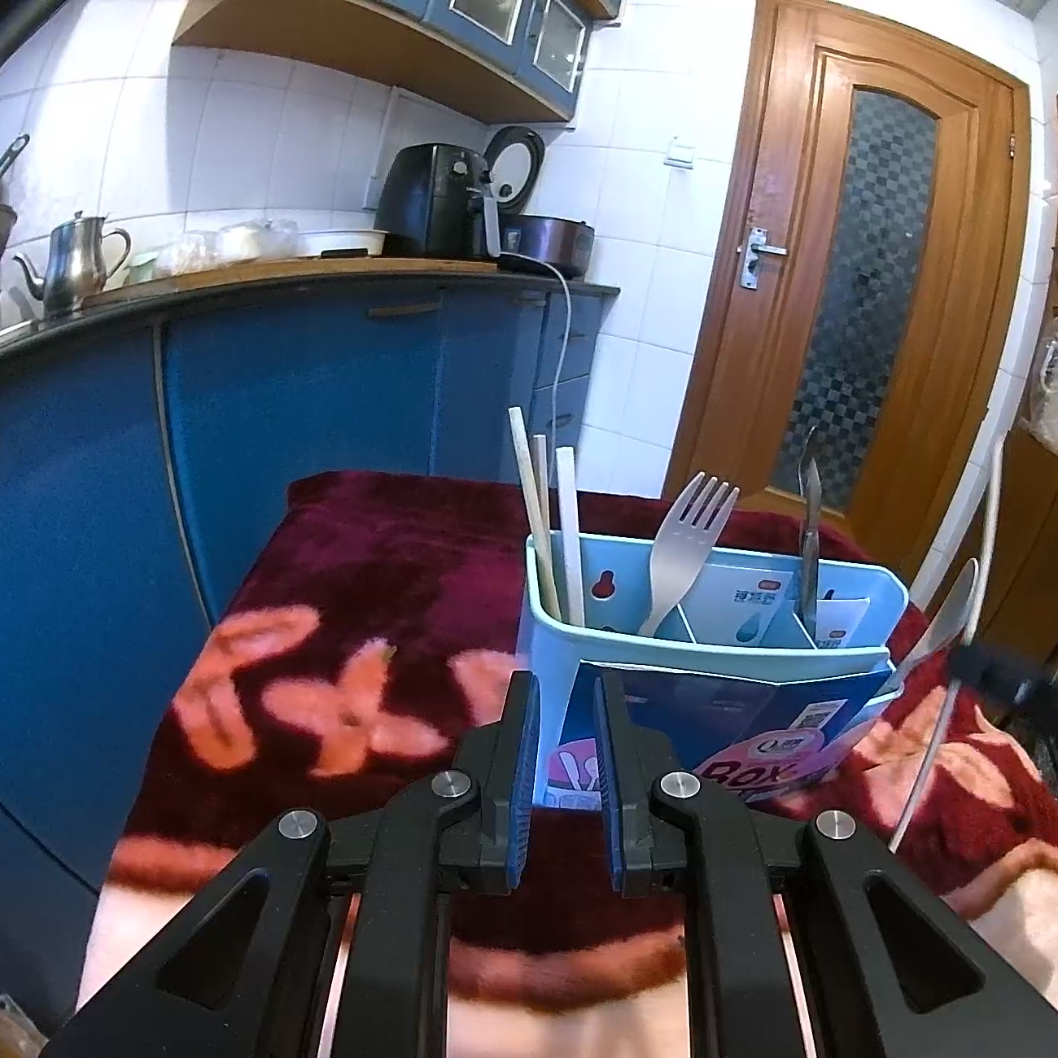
<question>how big is the fork lengthwise</question>
<answer>0.060 meters</answer>
<question>I want to know how far the fork is from the camera.</question>
<answer>0.207 meters</answer>
